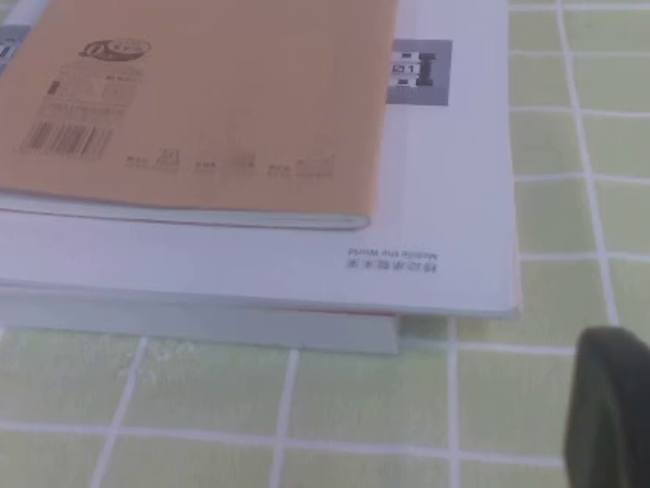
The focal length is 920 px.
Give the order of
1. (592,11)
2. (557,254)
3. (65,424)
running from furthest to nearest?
1. (592,11)
2. (557,254)
3. (65,424)

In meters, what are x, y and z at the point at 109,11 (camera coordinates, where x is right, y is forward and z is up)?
(-0.086, 0.367, 0.093)

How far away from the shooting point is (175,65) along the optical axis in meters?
0.34

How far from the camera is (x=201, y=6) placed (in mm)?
369

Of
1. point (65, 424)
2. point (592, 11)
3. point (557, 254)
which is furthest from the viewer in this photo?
point (592, 11)

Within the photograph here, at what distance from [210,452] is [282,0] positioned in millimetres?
195

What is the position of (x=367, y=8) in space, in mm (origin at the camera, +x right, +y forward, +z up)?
(17, 364, 93)

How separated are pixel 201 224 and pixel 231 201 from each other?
0.01 meters

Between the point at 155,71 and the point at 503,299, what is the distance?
156 millimetres

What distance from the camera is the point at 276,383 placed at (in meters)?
0.27

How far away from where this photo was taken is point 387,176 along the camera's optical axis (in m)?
0.30

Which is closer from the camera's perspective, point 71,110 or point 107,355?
point 107,355

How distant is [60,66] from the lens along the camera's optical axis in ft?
1.11

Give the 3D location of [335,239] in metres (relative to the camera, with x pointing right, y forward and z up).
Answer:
(0.003, 0.282, 0.001)

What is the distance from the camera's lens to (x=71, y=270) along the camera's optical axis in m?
0.28

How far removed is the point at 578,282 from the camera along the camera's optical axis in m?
0.29

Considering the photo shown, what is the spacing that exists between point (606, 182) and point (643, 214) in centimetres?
1.9

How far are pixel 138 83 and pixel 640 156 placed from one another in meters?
0.18

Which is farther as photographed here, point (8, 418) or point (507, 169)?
point (507, 169)

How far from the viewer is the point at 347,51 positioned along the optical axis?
1.128 feet

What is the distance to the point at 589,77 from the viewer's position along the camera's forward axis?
37.3cm

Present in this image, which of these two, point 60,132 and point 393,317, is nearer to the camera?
point 393,317

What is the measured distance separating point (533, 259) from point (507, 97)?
6.5 centimetres
